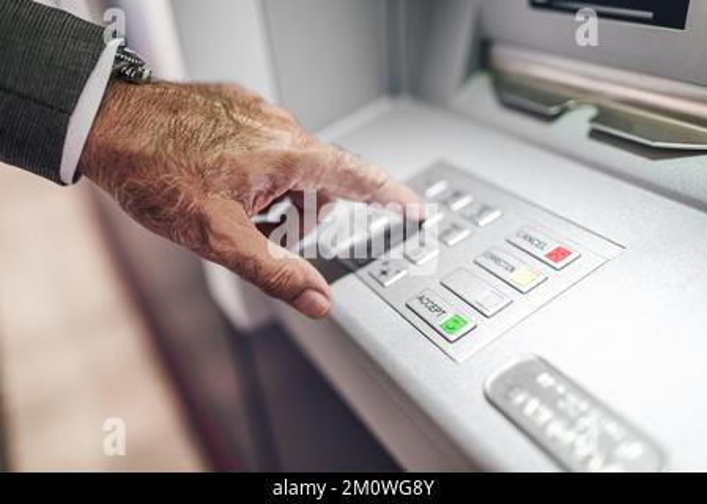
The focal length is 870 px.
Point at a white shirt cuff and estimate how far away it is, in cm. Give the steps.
Position in the image: (87, 112)
Opposite edges: (62, 181), (114, 40)
Span in the image = sqrt((114 - 62)^2 + (181 - 40)^2) = 150 px
Real span: about 7.7 cm
Distance = focal length * real span / span in the image = 870 * 7.7 / 150 = 44.7 cm
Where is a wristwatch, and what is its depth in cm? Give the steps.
Position in the image: (131, 66)
Opposite edges: (117, 52), (148, 82)
Span in the image = sqrt((148 - 117)^2 + (82 - 52)^2) = 43 px
Real span: about 2.3 cm
Distance = focal length * real span / span in the image = 870 * 2.3 / 43 = 46.5 cm
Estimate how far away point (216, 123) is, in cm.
44.7
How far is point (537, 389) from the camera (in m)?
0.370
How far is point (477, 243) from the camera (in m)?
0.437
